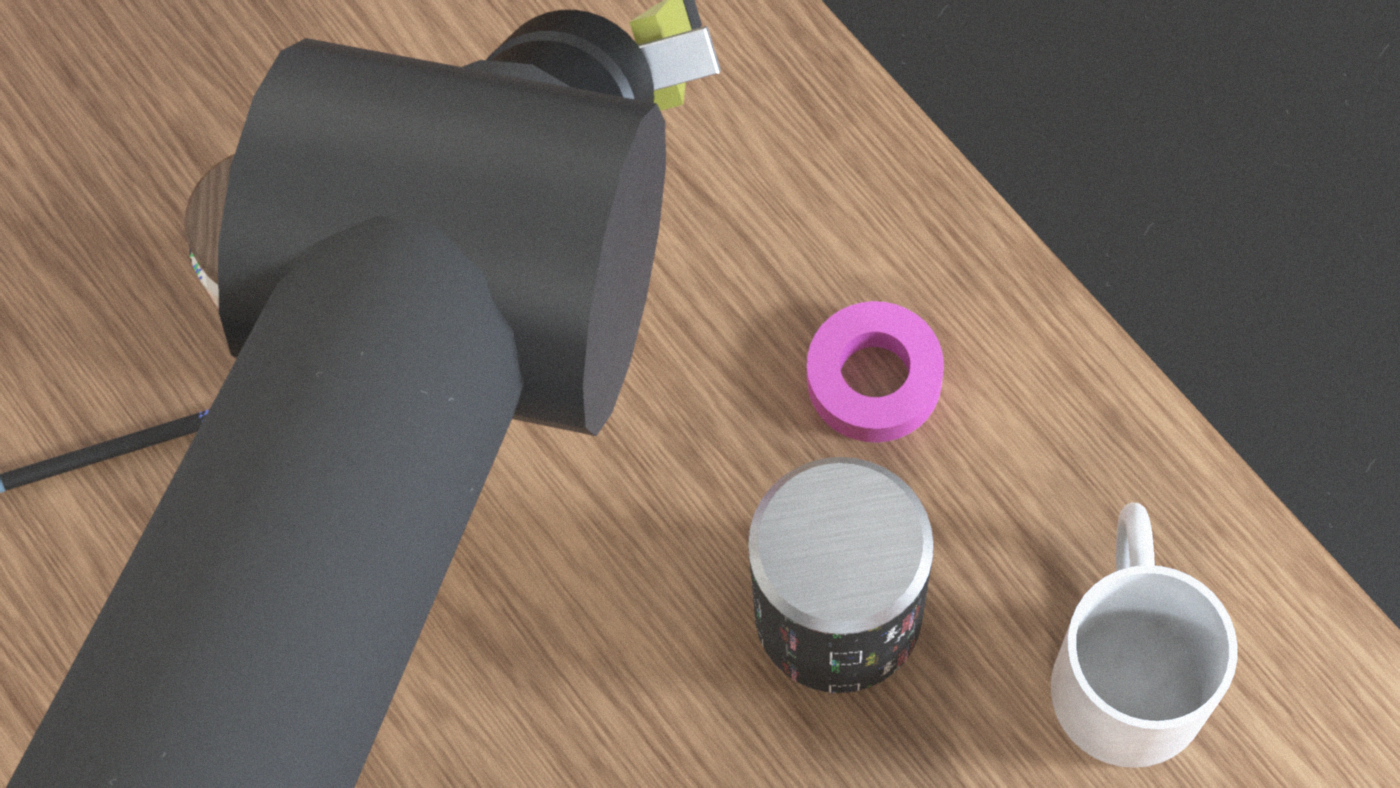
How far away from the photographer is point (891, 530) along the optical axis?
0.956 metres

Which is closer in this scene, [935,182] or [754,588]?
[754,588]

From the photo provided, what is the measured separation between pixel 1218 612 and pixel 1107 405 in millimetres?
144

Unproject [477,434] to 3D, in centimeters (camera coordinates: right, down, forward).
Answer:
(-6.1, 1.1, 65.1)

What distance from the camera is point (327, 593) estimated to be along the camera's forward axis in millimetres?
593

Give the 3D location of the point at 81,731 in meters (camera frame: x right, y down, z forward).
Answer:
(-0.145, 0.079, 0.562)

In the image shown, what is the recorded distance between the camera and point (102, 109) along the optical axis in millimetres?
1163

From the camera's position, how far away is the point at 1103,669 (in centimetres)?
104.0

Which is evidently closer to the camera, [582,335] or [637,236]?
[582,335]

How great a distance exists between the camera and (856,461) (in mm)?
969

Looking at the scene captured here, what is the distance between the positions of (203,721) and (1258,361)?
4.604 ft

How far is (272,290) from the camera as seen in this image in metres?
0.680

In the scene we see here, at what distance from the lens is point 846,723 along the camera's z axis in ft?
3.415

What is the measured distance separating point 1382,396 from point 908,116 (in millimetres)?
823

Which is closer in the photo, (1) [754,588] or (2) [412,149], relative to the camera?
(2) [412,149]

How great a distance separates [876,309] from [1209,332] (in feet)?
2.734

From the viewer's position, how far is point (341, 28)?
3.847 ft
